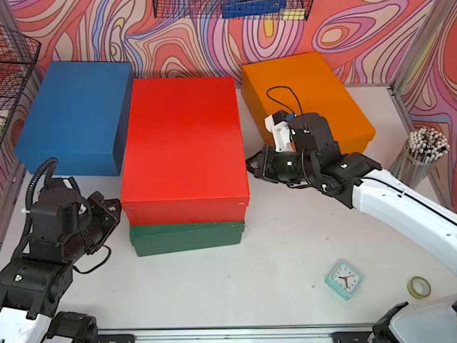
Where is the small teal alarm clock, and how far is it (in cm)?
(342, 279), 82.4 cm
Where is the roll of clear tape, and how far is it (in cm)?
(419, 287), 83.6 cm
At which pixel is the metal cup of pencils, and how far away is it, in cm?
(425, 146), 85.5 cm
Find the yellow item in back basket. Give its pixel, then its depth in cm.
(288, 14), 85.7 cm
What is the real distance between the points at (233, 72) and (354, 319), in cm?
76.4
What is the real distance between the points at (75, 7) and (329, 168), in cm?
81.4
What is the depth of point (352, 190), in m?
0.574
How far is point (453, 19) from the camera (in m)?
1.000
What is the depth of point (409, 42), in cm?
114.5
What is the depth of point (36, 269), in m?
0.506
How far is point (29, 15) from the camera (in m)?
1.049
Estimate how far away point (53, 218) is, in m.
0.525
